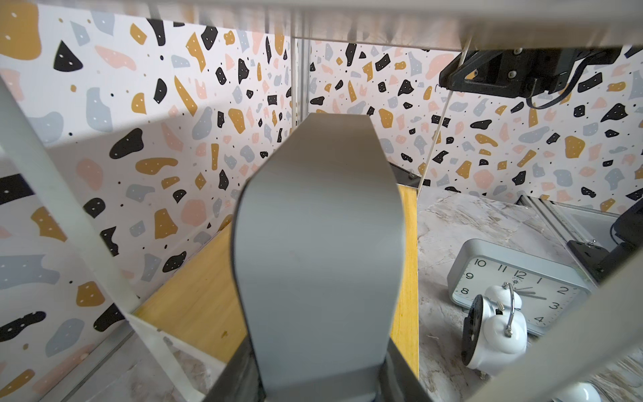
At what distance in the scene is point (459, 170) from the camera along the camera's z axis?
0.716 meters

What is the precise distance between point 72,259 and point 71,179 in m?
0.086

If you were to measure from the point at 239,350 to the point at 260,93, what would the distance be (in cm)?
56.8

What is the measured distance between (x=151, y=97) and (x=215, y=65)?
13.9 cm

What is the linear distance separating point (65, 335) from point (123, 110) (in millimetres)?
259

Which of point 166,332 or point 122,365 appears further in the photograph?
point 122,365

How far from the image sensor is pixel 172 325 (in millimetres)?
153

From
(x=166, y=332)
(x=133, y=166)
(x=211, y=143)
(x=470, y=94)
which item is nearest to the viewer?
(x=166, y=332)

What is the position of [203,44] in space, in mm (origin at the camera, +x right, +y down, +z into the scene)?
(-184, -247, 361)

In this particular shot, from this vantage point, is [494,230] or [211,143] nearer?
[211,143]

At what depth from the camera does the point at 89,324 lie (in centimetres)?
28.2

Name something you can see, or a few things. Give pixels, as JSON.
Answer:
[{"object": "grey rectangular alarm clock", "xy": [320, 243]}]

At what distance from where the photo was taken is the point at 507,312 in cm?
26.6

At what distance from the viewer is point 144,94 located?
29.6 centimetres

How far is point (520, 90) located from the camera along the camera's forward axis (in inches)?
9.61

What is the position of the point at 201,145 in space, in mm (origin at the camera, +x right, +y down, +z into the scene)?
(-212, -108, 409)

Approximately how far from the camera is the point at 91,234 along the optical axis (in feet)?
0.386

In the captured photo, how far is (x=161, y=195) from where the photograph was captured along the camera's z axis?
353 mm
